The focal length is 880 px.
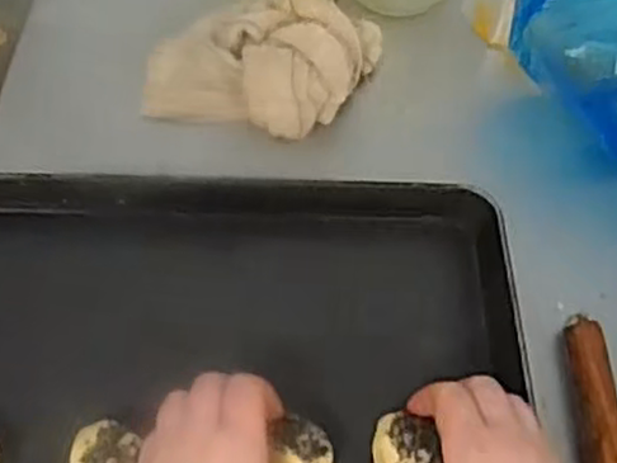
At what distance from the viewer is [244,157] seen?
69.3 cm

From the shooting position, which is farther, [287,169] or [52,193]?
[287,169]

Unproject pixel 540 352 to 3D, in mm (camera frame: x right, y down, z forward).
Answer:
(148, 76, 592)

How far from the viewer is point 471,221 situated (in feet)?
1.96

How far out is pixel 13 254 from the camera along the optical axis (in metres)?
0.60

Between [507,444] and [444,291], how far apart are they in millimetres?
137

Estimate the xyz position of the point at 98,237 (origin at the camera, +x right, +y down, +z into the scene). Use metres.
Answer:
(-0.148, 0.004, 0.610)

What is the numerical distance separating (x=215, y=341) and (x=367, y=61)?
0.806ft

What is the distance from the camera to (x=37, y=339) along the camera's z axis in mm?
586

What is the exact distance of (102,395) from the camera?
580 millimetres

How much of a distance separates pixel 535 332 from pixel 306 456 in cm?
18.7

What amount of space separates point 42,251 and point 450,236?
0.28 m

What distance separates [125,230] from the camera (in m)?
0.61

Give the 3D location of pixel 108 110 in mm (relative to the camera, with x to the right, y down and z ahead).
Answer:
(-161, -97, 690)

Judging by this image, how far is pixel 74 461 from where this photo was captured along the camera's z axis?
0.50 meters

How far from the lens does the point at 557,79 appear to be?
617 millimetres

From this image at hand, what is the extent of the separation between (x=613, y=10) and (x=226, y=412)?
0.35 meters

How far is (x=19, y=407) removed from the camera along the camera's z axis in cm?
56.2

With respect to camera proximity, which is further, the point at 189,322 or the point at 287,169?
the point at 287,169

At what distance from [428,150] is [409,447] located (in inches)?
9.59
